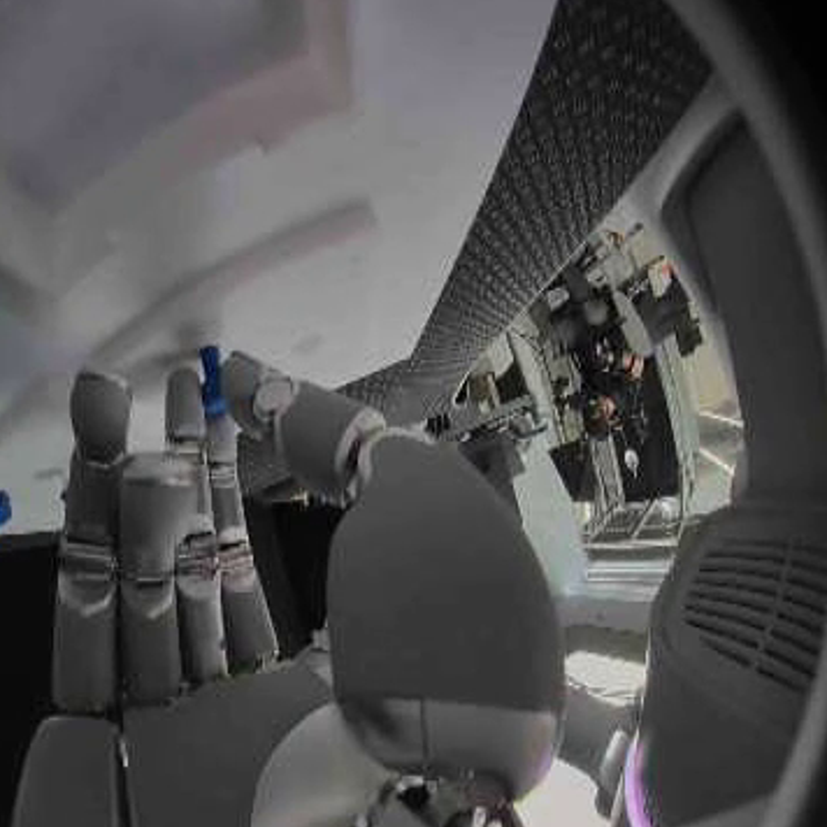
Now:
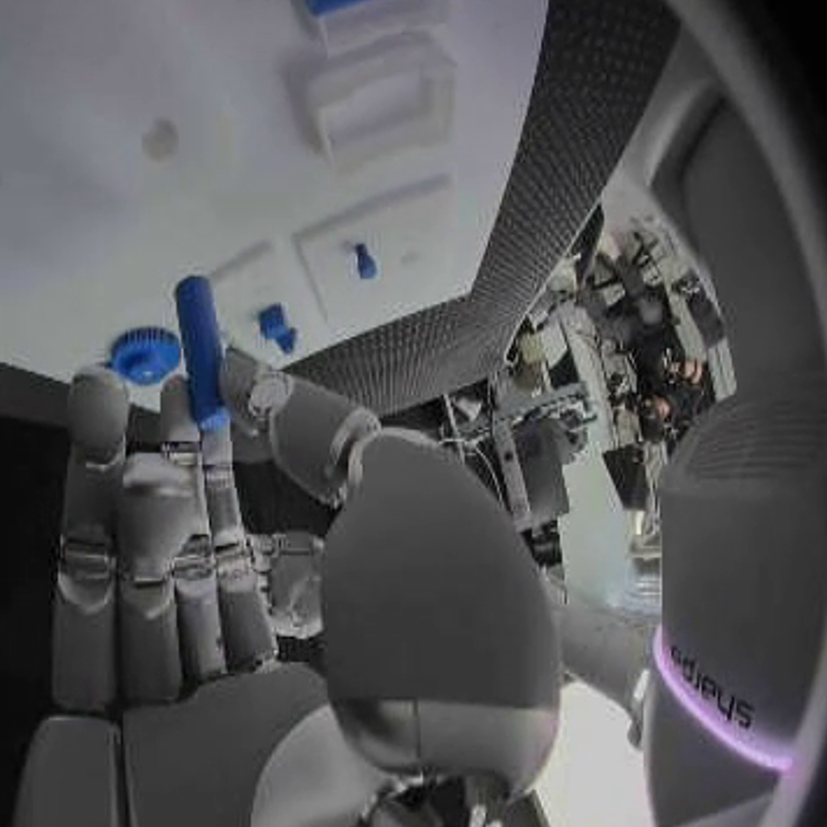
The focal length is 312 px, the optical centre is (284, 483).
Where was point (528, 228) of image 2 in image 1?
[502, 270]
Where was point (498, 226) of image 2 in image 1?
[460, 271]
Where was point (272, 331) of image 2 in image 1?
hidden
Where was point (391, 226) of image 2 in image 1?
[268, 303]
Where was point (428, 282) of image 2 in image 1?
[352, 356]
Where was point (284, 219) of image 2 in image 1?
[54, 342]
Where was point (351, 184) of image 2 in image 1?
[158, 250]
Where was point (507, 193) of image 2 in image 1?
[481, 223]
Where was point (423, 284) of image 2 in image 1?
[345, 360]
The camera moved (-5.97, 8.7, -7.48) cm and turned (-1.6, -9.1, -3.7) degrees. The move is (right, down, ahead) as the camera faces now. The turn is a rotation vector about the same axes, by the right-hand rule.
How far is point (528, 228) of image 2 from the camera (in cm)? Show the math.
Same point in image 1: (502, 270)
Lens distortion: too large to triangulate
Depth by eye: about 19.8 cm
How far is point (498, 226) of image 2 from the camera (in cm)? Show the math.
Same point in image 1: (460, 271)
Lens distortion: too large to triangulate
Depth by eye: about 19.7 cm
